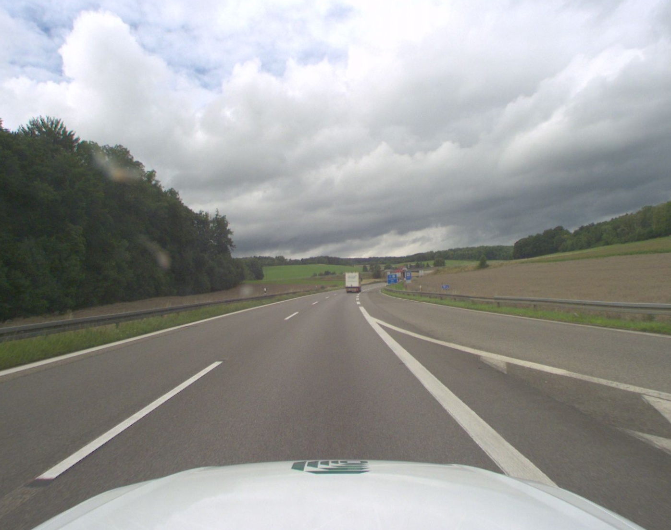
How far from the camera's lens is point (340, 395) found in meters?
6.42

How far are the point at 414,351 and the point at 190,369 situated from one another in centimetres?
496

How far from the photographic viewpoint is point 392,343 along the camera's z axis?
1206cm

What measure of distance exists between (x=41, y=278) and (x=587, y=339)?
233 feet

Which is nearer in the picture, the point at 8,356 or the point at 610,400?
the point at 610,400

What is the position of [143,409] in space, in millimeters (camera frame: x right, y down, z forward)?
(-2364, 1765, 5618)

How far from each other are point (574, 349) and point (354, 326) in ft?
26.8

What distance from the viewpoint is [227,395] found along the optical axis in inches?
254

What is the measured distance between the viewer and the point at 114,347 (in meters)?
12.1

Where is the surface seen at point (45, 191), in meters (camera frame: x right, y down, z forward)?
(-42.22, -10.38, 67.06)

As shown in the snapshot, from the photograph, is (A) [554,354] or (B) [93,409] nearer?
(B) [93,409]

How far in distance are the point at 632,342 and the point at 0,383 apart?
43.0ft

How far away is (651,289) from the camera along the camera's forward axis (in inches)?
1510

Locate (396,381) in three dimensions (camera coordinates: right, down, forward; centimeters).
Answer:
(95, 182, 733)

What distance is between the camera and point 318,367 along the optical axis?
28.4 ft

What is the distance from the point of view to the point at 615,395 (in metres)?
6.16

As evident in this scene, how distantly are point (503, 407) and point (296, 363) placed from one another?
4348 mm

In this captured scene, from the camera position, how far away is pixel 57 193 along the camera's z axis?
240 ft

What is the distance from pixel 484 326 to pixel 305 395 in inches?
453

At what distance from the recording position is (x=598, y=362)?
875 cm

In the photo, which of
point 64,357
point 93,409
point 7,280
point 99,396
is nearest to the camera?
point 93,409

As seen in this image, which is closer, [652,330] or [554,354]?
[554,354]

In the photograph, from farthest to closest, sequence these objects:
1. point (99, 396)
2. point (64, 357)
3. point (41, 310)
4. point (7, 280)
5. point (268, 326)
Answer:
1. point (41, 310)
2. point (7, 280)
3. point (268, 326)
4. point (64, 357)
5. point (99, 396)
